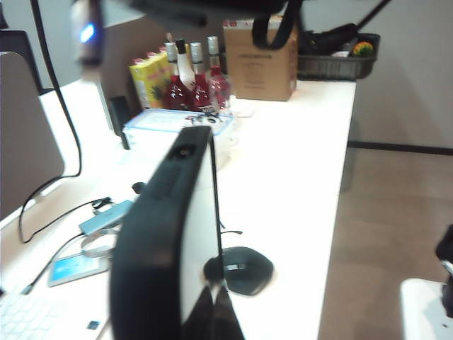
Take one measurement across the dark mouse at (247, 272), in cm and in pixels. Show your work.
True size ≈ 7.7 cm
Endpoints: (247, 248), (247, 295)
Size in pixels = 295 − 248 = 47 px
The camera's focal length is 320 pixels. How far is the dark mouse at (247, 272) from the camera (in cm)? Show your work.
Depth = focal length × true size / size in pixels = 320 × 7.7 / 47 = 52.4 cm
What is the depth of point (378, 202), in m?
1.858
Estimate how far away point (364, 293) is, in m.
1.363
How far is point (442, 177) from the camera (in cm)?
201.5
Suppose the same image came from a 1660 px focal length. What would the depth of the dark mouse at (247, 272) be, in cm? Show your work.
Depth = focal length × true size / size in pixels = 1660 × 7.7 / 47 = 272.0 cm
